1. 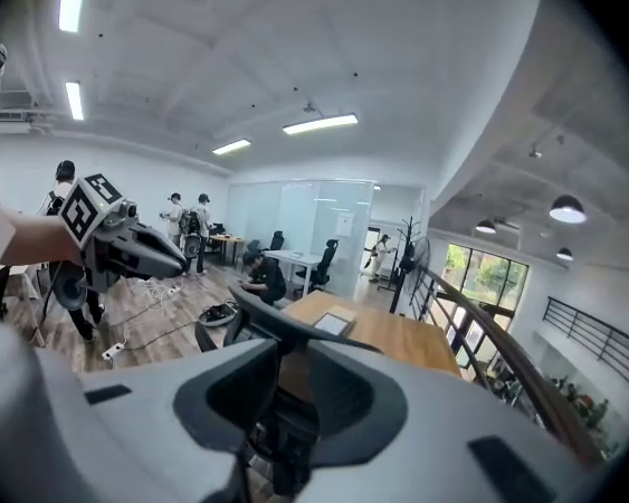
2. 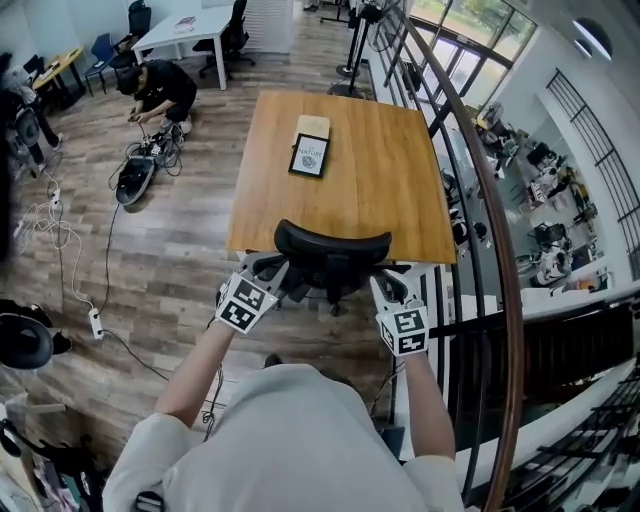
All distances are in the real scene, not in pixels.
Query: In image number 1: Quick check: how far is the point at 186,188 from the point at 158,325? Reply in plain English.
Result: The point at 186,188 and the point at 158,325 are 12.7 feet apart.
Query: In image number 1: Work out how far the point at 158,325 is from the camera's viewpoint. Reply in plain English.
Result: The camera sees the point at 158,325 at a depth of 4.3 feet.
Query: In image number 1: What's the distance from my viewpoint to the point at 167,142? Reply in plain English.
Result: Measured from the camera, the point at 167,142 is 9.2 feet away.
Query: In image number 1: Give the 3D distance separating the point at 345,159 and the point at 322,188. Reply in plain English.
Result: Between the point at 345,159 and the point at 322,188, the distance is 2.5 feet.
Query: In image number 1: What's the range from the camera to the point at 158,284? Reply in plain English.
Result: Measured from the camera, the point at 158,284 is 7.1 feet away.
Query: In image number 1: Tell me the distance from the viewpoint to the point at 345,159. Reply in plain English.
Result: The point at 345,159 sits 10.5 feet from the camera.
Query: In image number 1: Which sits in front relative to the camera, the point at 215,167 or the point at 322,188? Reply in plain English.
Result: Weighing the point at 215,167 against the point at 322,188 for camera distance, the nearer is the point at 322,188.
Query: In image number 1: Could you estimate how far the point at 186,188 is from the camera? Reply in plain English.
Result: From the lens, the point at 186,188 is about 12.0 feet away.
